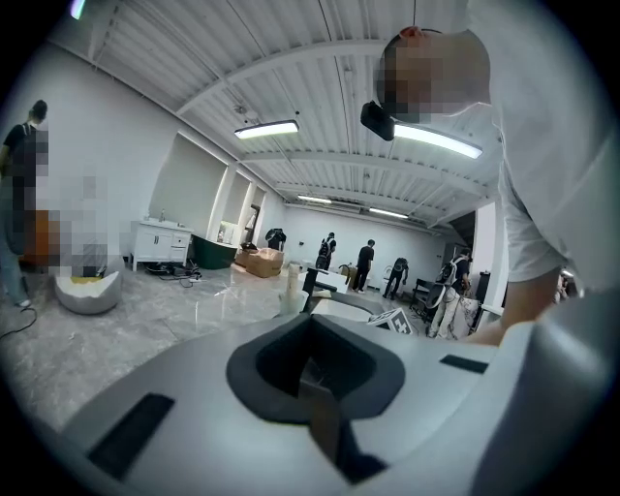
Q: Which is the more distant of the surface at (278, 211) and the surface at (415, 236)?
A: The surface at (278, 211)
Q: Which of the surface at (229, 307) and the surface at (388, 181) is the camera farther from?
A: The surface at (388, 181)
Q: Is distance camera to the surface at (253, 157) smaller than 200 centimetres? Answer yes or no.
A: No
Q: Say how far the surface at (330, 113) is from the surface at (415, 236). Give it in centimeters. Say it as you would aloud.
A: Four hundred eight centimetres
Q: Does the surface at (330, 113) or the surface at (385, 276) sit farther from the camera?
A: The surface at (385, 276)
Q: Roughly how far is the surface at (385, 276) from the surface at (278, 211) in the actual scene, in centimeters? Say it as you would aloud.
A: Four hundred thirty-one centimetres
